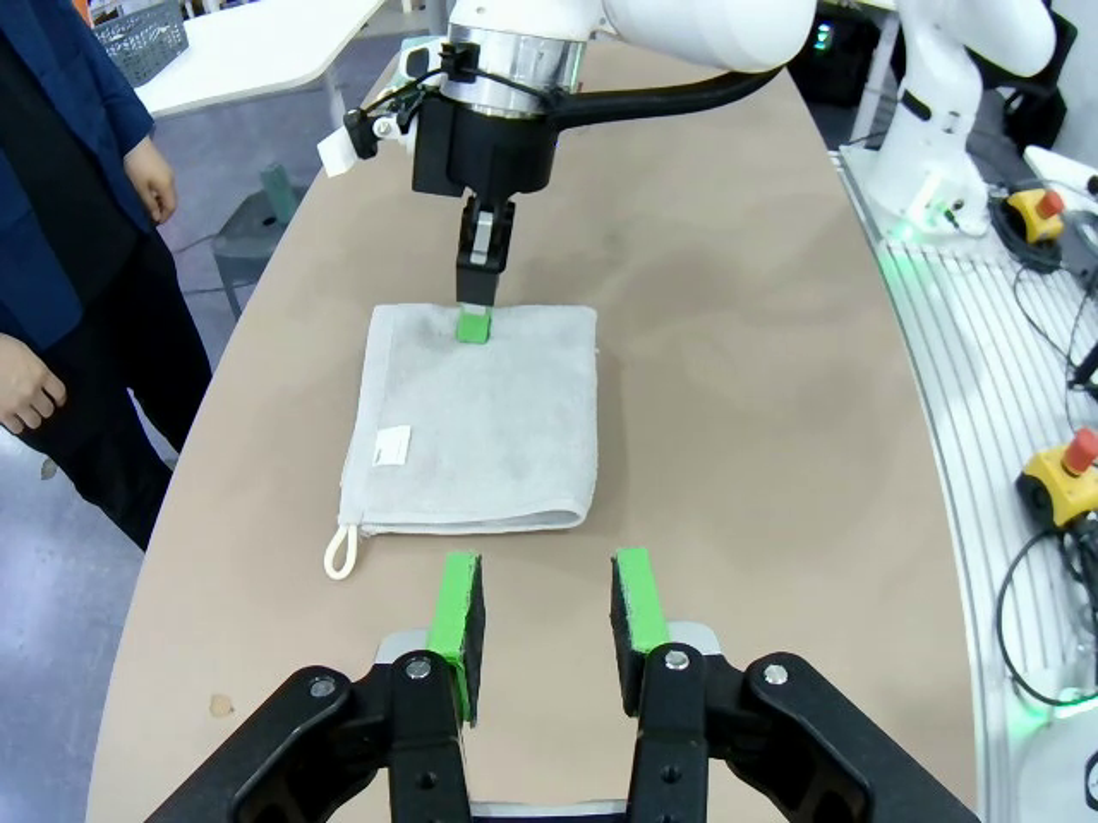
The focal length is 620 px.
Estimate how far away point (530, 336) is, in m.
0.465
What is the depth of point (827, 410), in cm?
44.7
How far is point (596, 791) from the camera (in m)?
0.312
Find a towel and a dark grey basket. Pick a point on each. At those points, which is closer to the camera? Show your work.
Towel: pixel (474, 441), depth ≈ 42.3 cm
Dark grey basket: pixel (143, 42), depth ≈ 91.5 cm
Comparison: 42.3 < 91.5
Closer: towel
